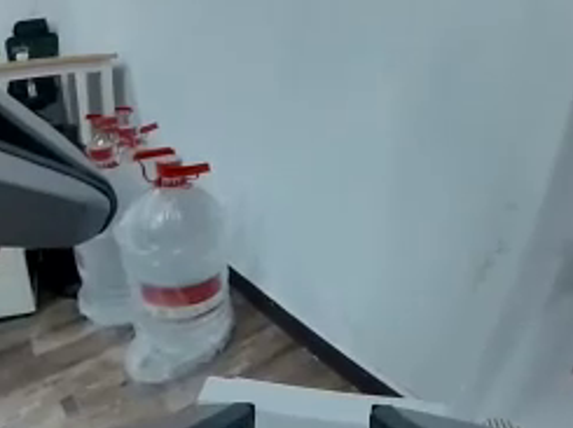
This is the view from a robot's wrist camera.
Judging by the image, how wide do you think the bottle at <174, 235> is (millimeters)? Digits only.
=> 222
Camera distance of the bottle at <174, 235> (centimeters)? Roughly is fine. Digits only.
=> 72
